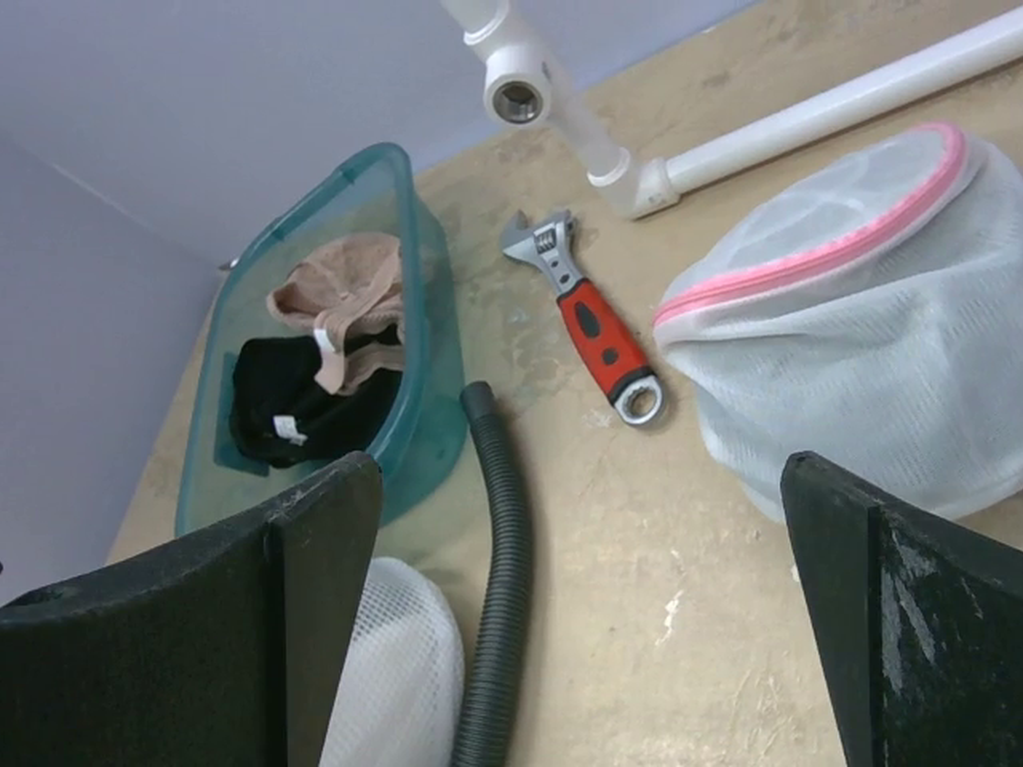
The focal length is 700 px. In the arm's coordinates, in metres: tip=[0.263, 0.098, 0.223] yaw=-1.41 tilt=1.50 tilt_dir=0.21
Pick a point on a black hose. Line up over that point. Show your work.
Black hose: pixel (483, 734)
Going straight down, the gripper lands at: (861, 657)
Error right in the picture ≈ -0.189 m
Error up in the picture ≈ -0.019 m
Picture right, in the arm's axes = (cos(yaw), sin(yaw)) = (cos(-1.41), sin(-1.41)) = (0.160, -0.987)
Picture up, in the arm's axes = (-sin(yaw), cos(yaw)) = (0.987, 0.160)
Move = error right × picture right + error up × picture up = -0.189 × (0.160, -0.987) + (-0.019) × (0.987, 0.160) = (-0.049, 0.184) m
Goal = tip + move = (0.263, 0.098) + (-0.049, 0.184) = (0.214, 0.282) m
Length of the move = √((-0.049)² + 0.184²) = 0.190 m
Lined up before the move (within 0.02 m)? 0.190 ≥ 0.02, so no
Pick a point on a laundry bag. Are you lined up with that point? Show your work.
Laundry bag: pixel (878, 328)
Going straight down, the gripper lands at: (861, 657)
Error right in the picture ≈ 0.053 m
Error up in the picture ≈ 0.096 m
Picture right, in the arm's axes = (cos(yaw), sin(yaw)) = (cos(-1.41), sin(-1.41)) = (0.160, -0.987)
Picture up, in the arm's axes = (-sin(yaw), cos(yaw)) = (0.987, 0.160)
Move = error right × picture right + error up × picture up = 0.053 × (0.160, -0.987) + 0.096 × (0.987, 0.160) = (0.103, -0.037) m
Goal = tip + move = (0.263, 0.098) + (0.103, -0.037) = (0.366, 0.061) m
Length of the move = √(0.103² + (-0.037)²) = 0.109 m
Lined up (within 0.02 m)? 0.109 ≥ 0.02, so no
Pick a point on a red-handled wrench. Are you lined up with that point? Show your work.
Red-handled wrench: pixel (534, 246)
Going straight down, the gripper lands at: (861, 657)
Error right in the picture ≈ -0.173 m
Error up in the picture ≈ 0.325 m
Picture right, in the arm's axes = (cos(yaw), sin(yaw)) = (cos(-1.41), sin(-1.41)) = (0.160, -0.987)
Picture up, in the arm's axes = (-sin(yaw), cos(yaw)) = (0.987, 0.160)
Move = error right × picture right + error up × picture up = -0.173 × (0.160, -0.987) + 0.325 × (0.987, 0.160) = (0.293, 0.223) m
Goal = tip + move = (0.263, 0.098) + (0.293, 0.223) = (0.556, 0.321) m
Length of the move = √(0.293² + 0.223²) = 0.368 m
Lined up (within 0.02 m)? 0.368 ≥ 0.02, so no
